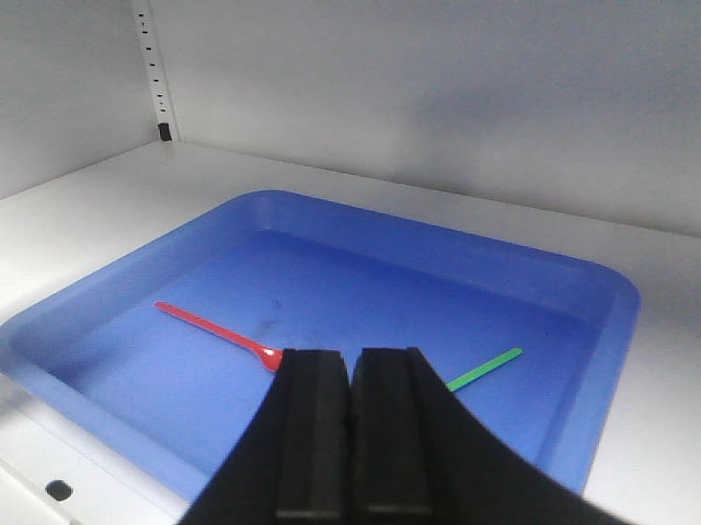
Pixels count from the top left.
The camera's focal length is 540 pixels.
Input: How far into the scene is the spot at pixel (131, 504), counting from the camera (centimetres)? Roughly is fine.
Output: about 25 centimetres
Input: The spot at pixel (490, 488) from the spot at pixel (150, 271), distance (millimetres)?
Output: about 366 millimetres
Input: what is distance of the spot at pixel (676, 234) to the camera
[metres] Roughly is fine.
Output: about 0.44 metres
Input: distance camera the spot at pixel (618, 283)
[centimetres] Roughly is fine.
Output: about 33 centimetres
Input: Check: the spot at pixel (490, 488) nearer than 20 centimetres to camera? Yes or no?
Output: yes
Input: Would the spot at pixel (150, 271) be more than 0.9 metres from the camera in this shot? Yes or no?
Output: no
